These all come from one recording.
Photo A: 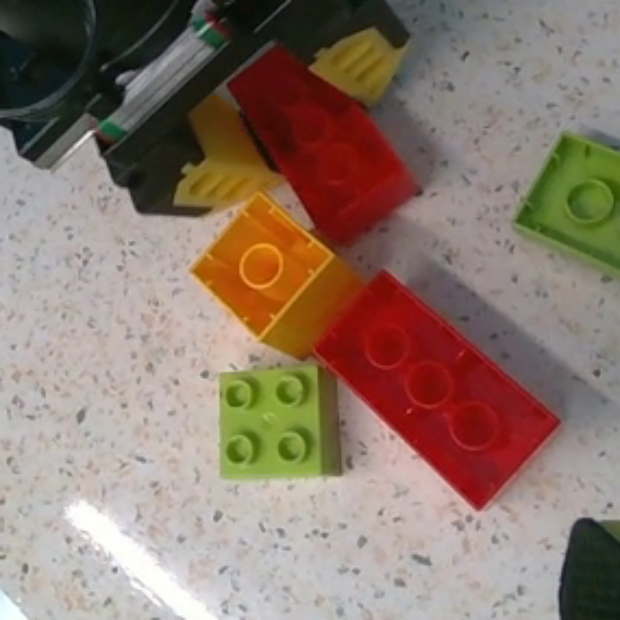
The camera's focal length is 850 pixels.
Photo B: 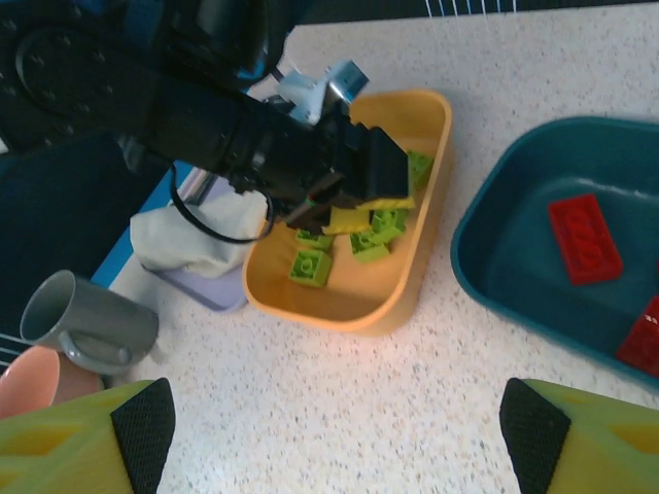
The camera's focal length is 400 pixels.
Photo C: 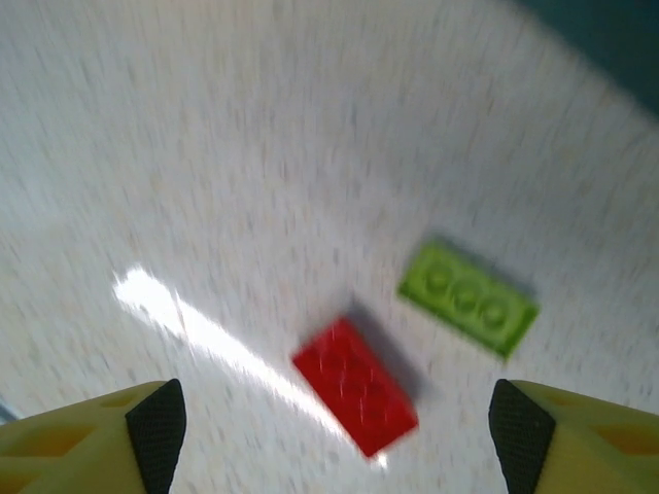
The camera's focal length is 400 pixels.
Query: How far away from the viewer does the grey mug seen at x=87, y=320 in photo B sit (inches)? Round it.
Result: 16 inches
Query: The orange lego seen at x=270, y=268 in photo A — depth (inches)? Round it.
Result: 9 inches
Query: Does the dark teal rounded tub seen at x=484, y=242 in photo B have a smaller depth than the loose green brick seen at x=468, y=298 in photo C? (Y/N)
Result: N
